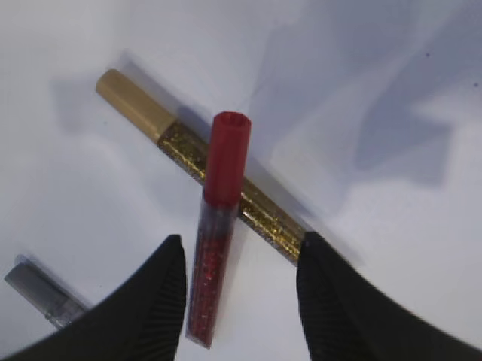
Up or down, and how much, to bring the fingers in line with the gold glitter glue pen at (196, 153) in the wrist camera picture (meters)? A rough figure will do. Target offset 0.02m up.
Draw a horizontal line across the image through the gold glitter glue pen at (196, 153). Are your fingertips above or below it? The fingertips appear below the gold glitter glue pen at (196, 153) in the image.
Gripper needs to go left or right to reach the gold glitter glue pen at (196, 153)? It's left for the gold glitter glue pen at (196, 153).
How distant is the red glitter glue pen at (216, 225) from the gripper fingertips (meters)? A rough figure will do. Approximately 0.02m.
